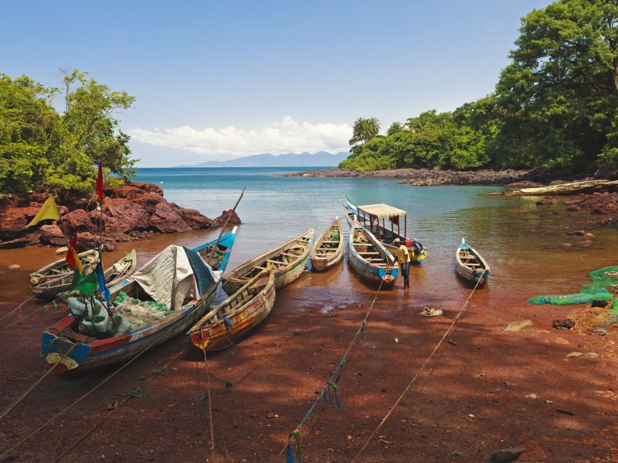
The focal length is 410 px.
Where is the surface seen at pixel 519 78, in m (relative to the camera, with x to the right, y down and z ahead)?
(24.71, -17.99, 46.94)

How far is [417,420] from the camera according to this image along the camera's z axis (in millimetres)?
6703

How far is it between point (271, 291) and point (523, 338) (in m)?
6.97

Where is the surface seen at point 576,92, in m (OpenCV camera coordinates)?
(31.38, -16.26, 46.67)

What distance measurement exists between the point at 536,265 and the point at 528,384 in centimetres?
1186

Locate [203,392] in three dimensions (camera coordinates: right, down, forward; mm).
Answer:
(-2078, 3161, 8028)

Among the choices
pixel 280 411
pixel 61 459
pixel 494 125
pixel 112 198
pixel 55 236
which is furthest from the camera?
pixel 494 125

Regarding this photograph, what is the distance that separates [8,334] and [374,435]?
10377mm

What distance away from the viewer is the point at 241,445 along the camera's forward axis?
6.28m

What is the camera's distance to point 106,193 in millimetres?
31414

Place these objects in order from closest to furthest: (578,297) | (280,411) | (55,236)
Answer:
(280,411), (578,297), (55,236)

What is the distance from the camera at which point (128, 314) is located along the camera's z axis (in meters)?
10.3

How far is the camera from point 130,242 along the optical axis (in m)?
25.7

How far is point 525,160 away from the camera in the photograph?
61249 mm

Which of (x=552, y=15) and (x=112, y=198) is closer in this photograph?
(x=112, y=198)

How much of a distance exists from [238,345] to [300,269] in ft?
22.6

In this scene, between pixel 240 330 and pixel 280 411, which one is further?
pixel 240 330

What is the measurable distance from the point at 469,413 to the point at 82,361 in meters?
7.15

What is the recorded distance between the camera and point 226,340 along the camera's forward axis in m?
9.93

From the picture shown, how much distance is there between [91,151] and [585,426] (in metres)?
35.2

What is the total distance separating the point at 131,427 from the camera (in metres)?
6.85

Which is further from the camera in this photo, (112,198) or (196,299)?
(112,198)

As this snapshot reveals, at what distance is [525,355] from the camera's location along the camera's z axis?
352 inches
